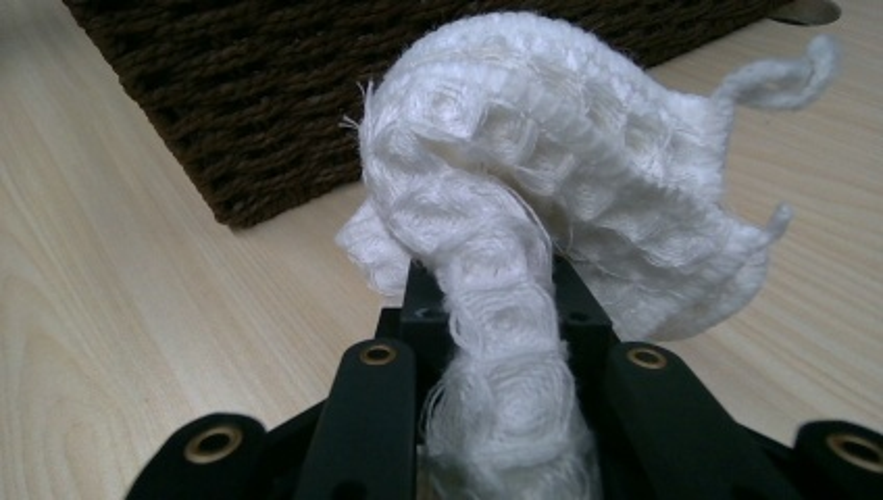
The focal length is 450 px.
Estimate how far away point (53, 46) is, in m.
0.346
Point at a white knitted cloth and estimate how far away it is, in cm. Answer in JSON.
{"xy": [534, 151], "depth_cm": 8.1}
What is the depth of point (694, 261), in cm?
8.9
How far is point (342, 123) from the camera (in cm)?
19.8
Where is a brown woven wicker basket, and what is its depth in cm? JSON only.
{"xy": [240, 69], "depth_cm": 16.5}
